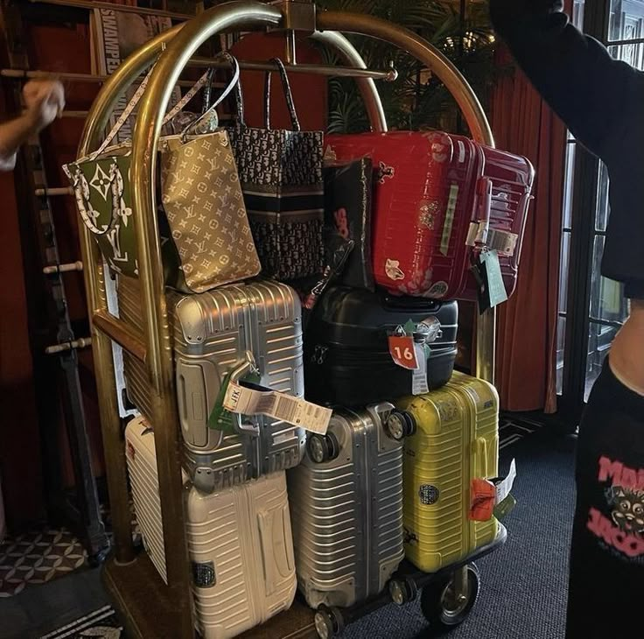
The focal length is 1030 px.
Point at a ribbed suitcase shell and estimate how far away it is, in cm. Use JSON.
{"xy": [221, 542], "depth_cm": 233.9}
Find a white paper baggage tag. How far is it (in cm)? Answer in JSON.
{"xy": [277, 407], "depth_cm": 219.6}
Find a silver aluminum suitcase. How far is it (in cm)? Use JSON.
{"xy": [216, 356], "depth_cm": 219.3}
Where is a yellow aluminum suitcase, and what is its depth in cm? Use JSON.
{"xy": [448, 470], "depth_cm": 263.1}
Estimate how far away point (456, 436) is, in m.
2.621
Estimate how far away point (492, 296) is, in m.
2.431
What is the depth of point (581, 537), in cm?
222.7
